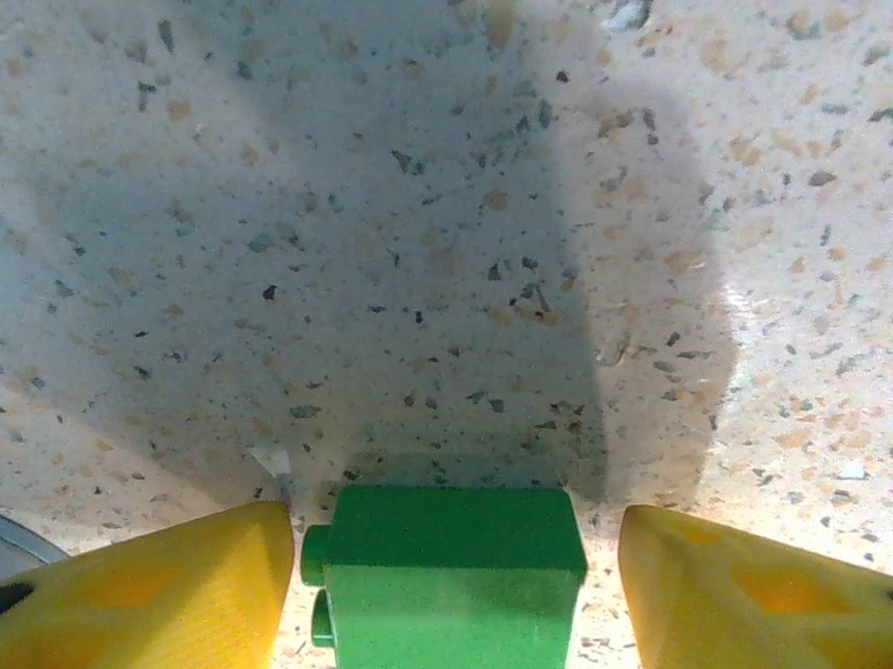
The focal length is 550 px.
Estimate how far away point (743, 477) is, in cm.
9.0
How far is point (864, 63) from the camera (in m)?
0.06
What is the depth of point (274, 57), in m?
0.06
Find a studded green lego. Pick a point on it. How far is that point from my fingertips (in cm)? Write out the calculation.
Where the fingertips would meet: at (453, 533), depth ≈ 9.3 cm
Studded green lego: at (447, 577), depth ≈ 7.9 cm
Ahead = object depth − fingertip depth = 7.9 − 9.3 = -1.4 cm
Right of the fingertips ≈ -0.1 cm
Down from the fingertips ≈ 0.1 cm
Total distance = √(ahead² + right² + down²) = √((-1.4)² + (-0.1)² + 0.1²) = 1.4 cm
